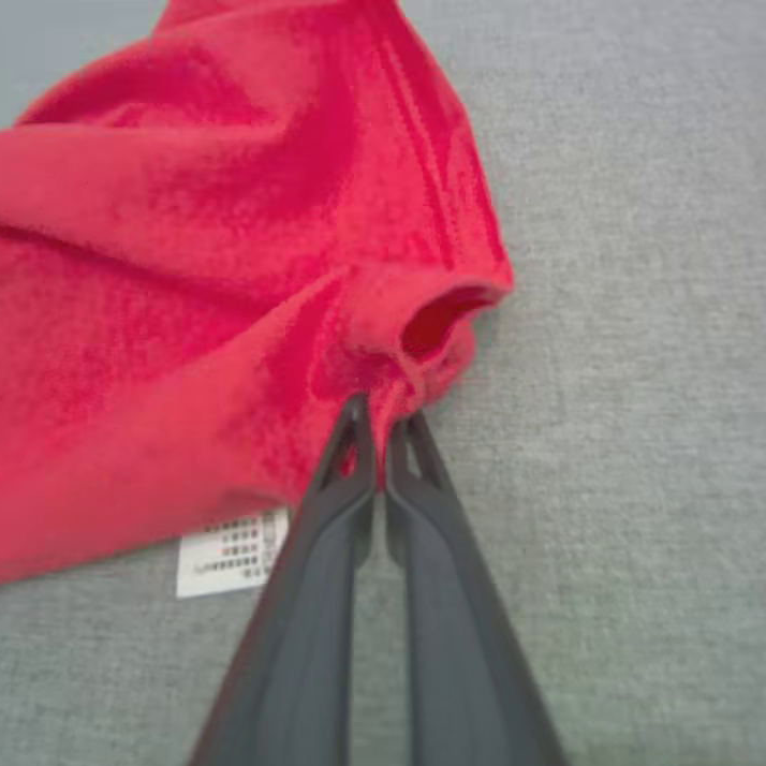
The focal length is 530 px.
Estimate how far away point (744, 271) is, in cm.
13.3
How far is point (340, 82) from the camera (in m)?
0.135
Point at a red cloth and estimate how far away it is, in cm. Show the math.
Location: (24, 354)
Opposite edges: (15, 122), (136, 546)
Span in pixels = sqrt((136 - 15)^2 + (546 - 122)^2) = 441 px
Real span ≈ 10.3 cm
Depth = focal length * real span / span in pixels = 530 * 10.3 / 441 = 12.4 cm
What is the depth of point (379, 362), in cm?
11.3
